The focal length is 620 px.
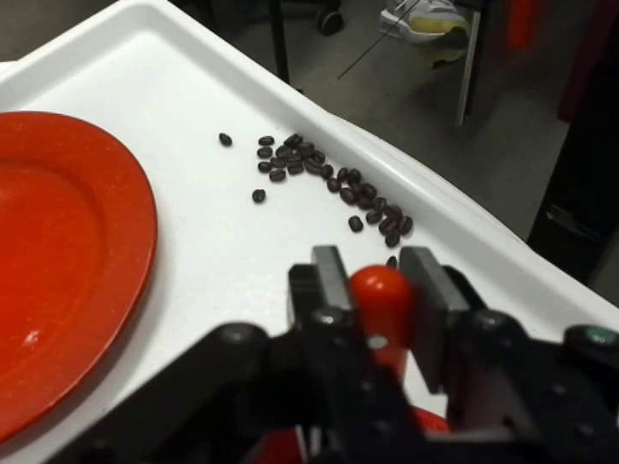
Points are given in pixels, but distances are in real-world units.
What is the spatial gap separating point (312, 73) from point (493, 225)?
130.8cm

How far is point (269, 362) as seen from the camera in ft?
0.395

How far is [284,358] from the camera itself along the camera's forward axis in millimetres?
124

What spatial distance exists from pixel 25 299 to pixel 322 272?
27.6 centimetres

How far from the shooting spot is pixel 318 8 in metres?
1.747

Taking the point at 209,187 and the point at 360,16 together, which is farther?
the point at 360,16

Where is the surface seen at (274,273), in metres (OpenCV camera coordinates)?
(-0.021, 0.025, 0.371)

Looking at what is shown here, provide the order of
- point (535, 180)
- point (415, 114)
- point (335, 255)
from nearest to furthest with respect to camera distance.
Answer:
point (335, 255) → point (535, 180) → point (415, 114)

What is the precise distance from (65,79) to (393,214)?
0.937 ft

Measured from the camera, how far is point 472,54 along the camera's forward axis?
54.2 cm

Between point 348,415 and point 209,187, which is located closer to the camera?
point 348,415

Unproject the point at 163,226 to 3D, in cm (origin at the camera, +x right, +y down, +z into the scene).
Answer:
(-9.5, -0.3, 39.9)

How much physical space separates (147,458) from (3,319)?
311 millimetres

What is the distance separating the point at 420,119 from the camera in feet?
4.882

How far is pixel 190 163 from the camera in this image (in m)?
0.428

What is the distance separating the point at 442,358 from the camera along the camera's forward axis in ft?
0.470

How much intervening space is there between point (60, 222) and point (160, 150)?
8.7cm

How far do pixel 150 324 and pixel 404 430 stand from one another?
287 millimetres

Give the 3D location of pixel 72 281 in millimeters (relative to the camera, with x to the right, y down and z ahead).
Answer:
(-145, 30, 371)

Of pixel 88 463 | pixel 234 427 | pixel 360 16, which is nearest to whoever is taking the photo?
pixel 88 463

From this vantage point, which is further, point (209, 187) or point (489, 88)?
point (489, 88)

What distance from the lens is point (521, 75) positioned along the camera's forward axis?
5.063ft

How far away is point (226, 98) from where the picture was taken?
461 mm
